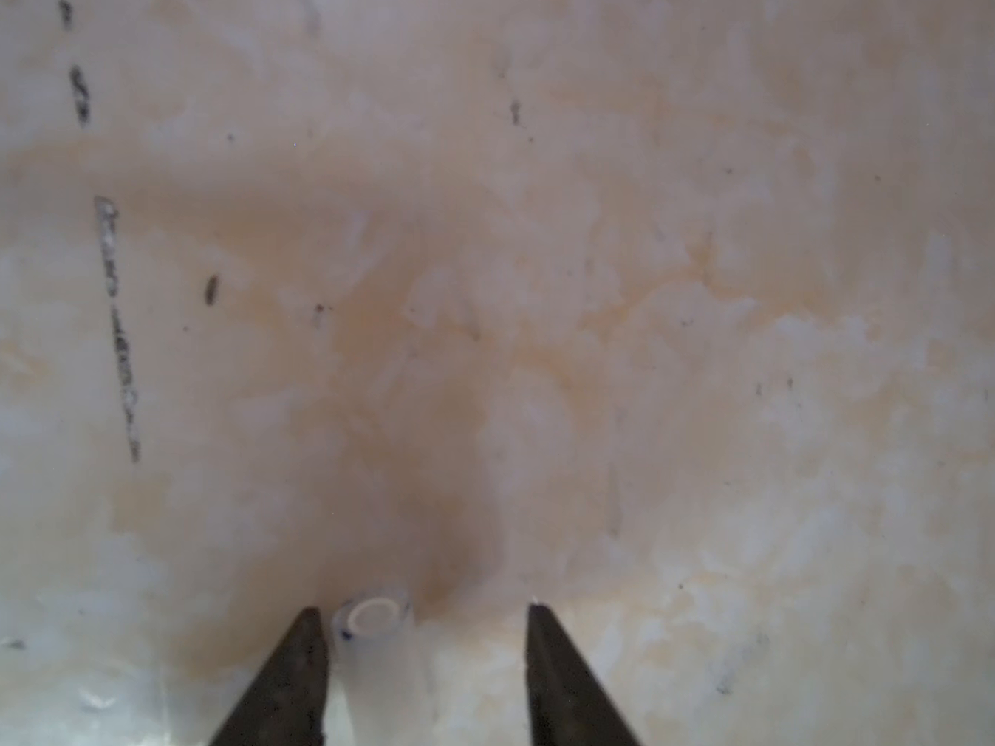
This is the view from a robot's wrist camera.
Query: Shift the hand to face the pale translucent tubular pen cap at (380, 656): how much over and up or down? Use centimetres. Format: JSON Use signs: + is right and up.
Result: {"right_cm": -1.0, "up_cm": -0.6}
